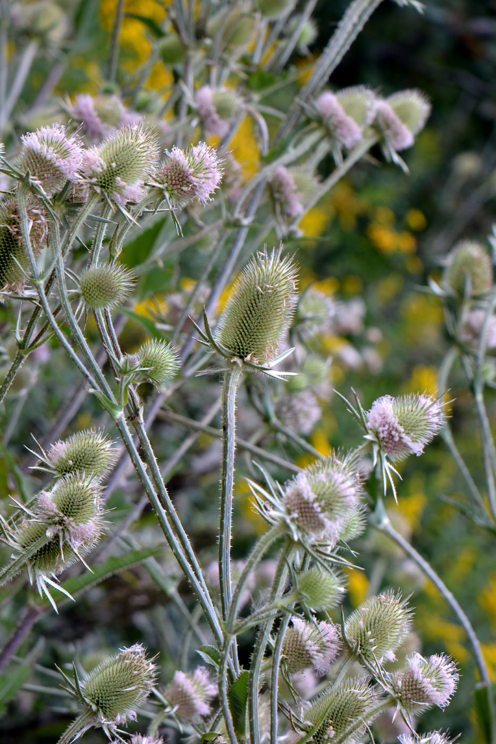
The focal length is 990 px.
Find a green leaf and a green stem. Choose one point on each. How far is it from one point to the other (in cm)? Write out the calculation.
Green leaf: pixel (106, 571), depth ≈ 54.4 cm
Green stem: pixel (228, 485), depth ≈ 46.3 cm
Gap across the image ≈ 8.9 cm
Depth gap = 54.4 - 46.3 = 8.1 cm
Straight-line distance = √(gap across the image² + depth gap²) = √(8.9² + 8.1²) = 12.0 cm
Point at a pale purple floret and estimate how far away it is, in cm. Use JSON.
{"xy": [51, 156], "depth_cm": 45.8}
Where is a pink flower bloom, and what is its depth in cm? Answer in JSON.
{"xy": [338, 120], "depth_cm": 70.7}
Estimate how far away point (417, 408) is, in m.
0.494
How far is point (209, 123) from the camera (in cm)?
70.3
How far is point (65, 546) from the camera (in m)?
0.467
